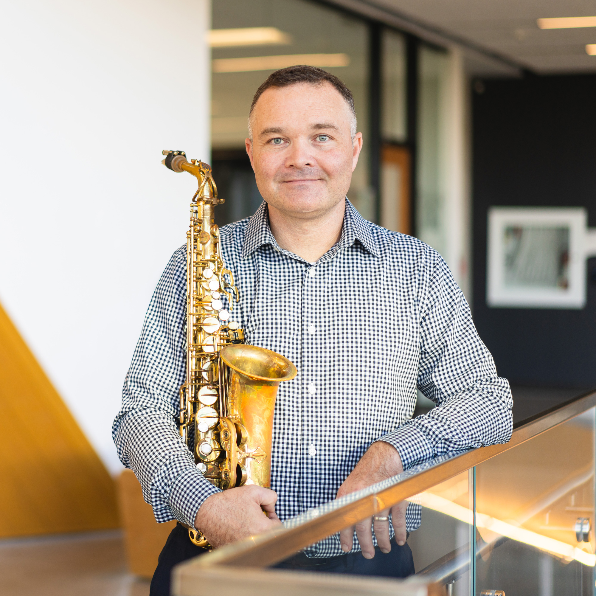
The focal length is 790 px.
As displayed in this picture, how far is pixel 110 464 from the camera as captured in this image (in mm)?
4078

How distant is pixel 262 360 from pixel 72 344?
8.03 ft

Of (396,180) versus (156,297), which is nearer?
(156,297)

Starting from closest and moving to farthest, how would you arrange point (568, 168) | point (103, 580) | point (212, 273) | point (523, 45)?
point (212, 273) → point (103, 580) → point (523, 45) → point (568, 168)

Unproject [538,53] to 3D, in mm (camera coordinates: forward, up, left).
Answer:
(7062, 2188, -2148)

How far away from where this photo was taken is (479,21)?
6.08m

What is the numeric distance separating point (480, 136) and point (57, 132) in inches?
216

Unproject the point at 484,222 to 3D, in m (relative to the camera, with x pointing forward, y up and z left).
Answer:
(8.24, 0.79, -1.94)

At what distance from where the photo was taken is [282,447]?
5.39ft

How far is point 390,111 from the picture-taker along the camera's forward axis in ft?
22.0

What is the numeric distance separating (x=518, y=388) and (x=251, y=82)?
4055 millimetres

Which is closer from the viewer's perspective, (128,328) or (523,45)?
(128,328)

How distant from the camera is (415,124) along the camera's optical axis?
705 centimetres

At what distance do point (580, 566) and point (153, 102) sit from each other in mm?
3133

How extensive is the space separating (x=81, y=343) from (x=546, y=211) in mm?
5605

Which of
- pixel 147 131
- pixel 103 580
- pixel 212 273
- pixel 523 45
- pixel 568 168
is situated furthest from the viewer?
pixel 568 168

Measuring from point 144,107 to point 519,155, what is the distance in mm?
5093

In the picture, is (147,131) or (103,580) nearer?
(103,580)

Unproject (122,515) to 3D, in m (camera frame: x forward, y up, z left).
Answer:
(3.54, -0.97, 0.78)

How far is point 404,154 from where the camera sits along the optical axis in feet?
22.9

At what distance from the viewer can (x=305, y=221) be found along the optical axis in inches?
67.0

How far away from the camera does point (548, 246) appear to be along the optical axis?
799 centimetres

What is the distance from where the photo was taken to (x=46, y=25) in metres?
3.67
